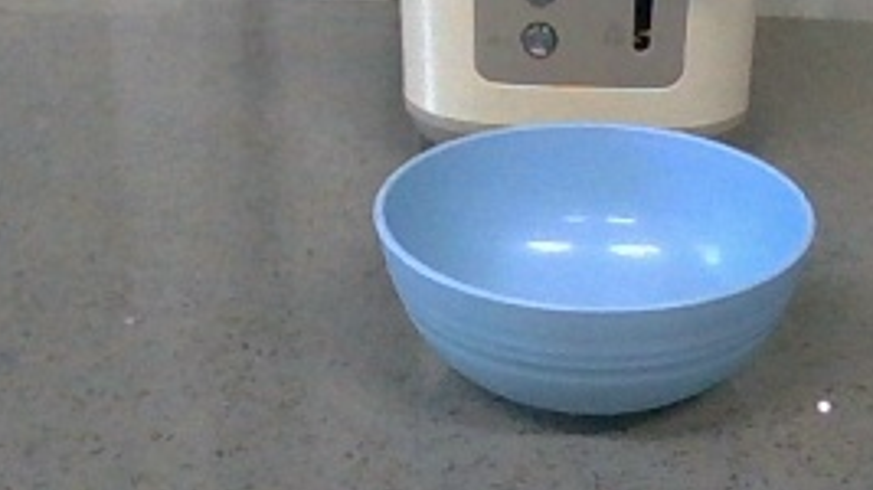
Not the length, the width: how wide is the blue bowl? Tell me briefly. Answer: Probably around 4.6 in.
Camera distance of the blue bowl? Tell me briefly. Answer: Roughly 18.4 in from the viewpoint.
